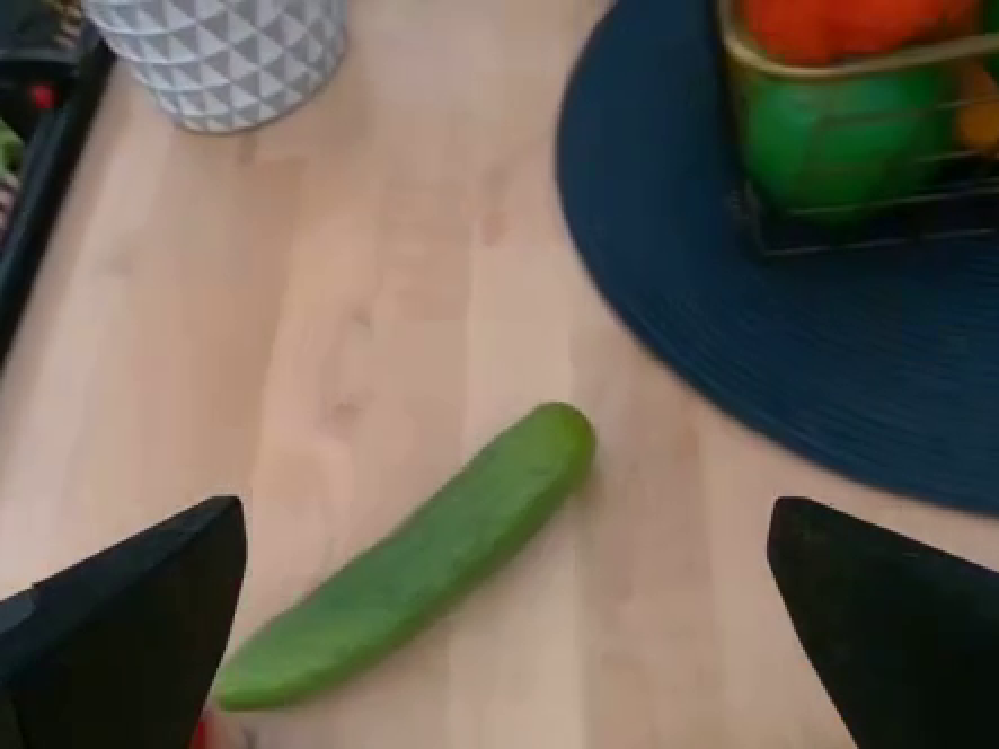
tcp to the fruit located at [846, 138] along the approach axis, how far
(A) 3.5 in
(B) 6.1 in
(B) 6.1 in
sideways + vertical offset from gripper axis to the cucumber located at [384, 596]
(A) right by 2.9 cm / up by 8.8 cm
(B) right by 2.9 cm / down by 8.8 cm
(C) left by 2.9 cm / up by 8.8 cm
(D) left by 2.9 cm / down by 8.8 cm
(D) left by 2.9 cm / down by 8.8 cm
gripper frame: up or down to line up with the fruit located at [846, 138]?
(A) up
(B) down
(A) up
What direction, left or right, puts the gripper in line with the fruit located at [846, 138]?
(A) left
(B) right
(B) right
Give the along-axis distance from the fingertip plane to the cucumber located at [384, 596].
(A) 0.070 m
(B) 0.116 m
(B) 0.116 m
